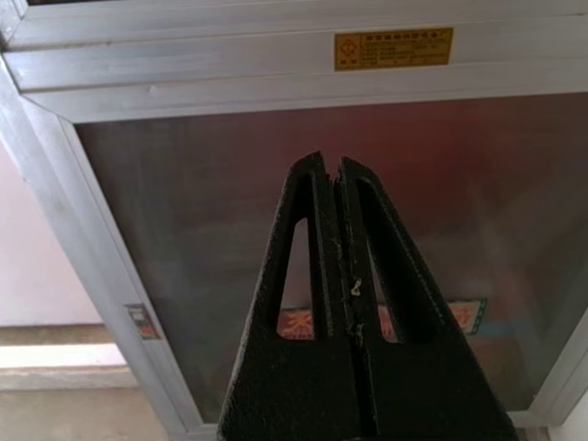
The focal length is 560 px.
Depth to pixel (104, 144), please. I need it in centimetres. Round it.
51 cm
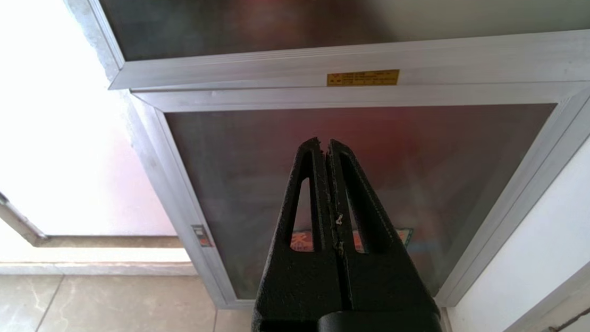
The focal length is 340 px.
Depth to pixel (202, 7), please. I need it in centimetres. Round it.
38 cm
